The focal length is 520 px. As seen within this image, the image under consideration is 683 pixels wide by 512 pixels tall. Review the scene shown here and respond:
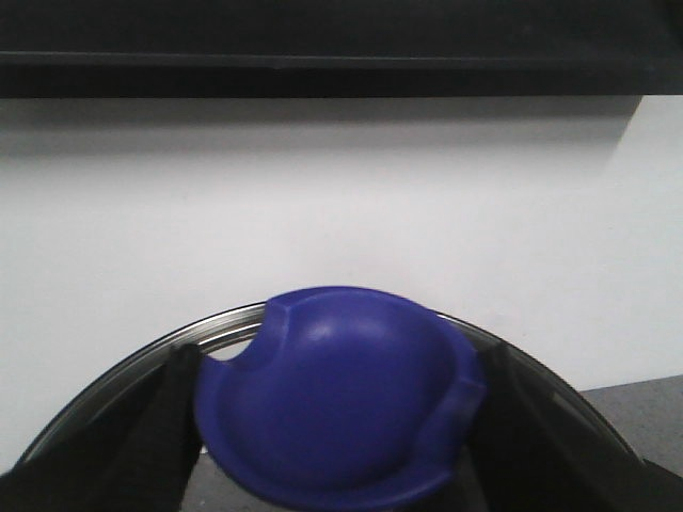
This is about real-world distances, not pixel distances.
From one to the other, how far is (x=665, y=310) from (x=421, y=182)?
0.997 feet

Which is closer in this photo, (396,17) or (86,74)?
(86,74)

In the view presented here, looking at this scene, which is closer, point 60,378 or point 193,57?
point 193,57

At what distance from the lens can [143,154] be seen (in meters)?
0.348

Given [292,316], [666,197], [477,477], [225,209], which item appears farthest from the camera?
[666,197]

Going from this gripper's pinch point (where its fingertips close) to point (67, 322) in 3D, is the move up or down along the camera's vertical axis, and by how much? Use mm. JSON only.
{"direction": "down", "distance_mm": 30}

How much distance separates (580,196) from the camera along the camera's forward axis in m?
0.450

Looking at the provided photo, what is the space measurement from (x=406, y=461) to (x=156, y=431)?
0.151 feet

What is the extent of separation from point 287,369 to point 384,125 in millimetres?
290

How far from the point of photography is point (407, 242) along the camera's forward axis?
1.401ft

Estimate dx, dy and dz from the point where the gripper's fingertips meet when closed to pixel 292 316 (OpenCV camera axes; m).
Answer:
(-0.011, -0.014, 0.009)

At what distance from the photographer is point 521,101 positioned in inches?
15.94

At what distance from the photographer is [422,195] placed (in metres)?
0.414

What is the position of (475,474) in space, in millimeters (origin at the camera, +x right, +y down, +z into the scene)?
(27, 48, 106)

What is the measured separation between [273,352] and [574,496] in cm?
6.9

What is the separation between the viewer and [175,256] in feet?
1.249

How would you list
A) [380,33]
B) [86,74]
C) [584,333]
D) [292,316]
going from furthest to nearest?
[584,333], [380,33], [86,74], [292,316]

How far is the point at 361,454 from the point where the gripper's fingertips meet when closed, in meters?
0.015

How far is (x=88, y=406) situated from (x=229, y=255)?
239 mm

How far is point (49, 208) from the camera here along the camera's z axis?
346mm

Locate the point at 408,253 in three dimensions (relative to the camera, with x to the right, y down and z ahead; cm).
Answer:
(5.4, 1.5, 43.1)

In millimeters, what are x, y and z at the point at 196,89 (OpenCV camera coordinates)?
(-77, -77, 280)

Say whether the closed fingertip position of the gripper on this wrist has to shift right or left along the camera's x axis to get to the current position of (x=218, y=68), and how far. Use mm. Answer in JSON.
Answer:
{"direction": "left", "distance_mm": 64}

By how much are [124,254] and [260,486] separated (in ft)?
1.034

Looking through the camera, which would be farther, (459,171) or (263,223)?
(459,171)

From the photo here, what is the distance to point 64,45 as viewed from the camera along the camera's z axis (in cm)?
26.1

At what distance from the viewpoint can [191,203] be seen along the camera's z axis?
0.369m
